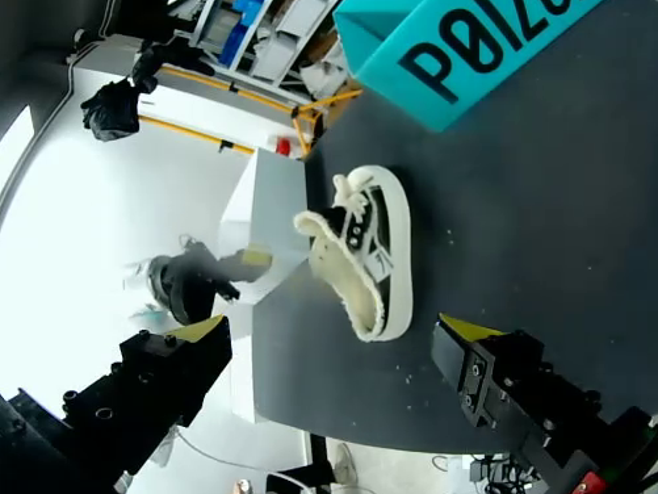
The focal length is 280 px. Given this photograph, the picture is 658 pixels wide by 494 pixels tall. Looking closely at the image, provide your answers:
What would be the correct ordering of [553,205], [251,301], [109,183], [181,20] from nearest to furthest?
1. [553,205]
2. [251,301]
3. [109,183]
4. [181,20]

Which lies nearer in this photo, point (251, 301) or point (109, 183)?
point (251, 301)

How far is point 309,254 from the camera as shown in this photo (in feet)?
1.994

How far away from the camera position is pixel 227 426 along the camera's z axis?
4.482ft

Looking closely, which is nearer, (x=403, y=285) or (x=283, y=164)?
(x=403, y=285)

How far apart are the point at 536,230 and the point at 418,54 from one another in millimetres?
223

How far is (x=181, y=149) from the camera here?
183.8cm

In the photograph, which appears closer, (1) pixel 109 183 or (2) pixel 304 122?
(1) pixel 109 183

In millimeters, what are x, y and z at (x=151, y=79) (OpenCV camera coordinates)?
(-1325, -1197, 1458)

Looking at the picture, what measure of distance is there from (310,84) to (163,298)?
2522 millimetres

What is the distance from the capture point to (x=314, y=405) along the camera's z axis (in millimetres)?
485

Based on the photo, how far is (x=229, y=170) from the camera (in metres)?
2.002

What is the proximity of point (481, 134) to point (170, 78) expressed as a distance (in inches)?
90.70

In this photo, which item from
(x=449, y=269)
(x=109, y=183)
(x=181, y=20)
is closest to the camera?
(x=449, y=269)

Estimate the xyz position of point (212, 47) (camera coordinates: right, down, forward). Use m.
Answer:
(-1.158, -1.903, 2.010)

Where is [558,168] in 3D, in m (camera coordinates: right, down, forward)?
(0.230, -0.072, 0.198)

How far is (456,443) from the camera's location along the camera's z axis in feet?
0.766

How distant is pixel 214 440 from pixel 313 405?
4.459ft

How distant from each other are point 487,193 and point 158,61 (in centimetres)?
224.8

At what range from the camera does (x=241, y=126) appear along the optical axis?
2.197 metres

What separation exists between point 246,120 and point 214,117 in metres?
0.285

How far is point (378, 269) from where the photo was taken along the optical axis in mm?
339

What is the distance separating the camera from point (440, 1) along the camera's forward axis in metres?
0.175
